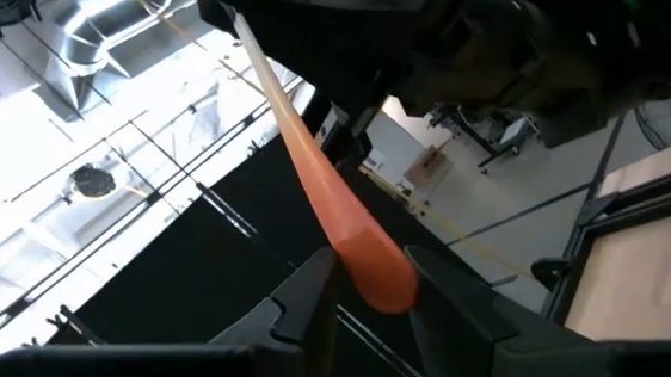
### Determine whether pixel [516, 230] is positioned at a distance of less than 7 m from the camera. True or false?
True

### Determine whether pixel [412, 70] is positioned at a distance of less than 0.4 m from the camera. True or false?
True

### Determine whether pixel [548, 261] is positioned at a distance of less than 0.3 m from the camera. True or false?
False

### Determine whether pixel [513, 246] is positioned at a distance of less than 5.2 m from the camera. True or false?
True

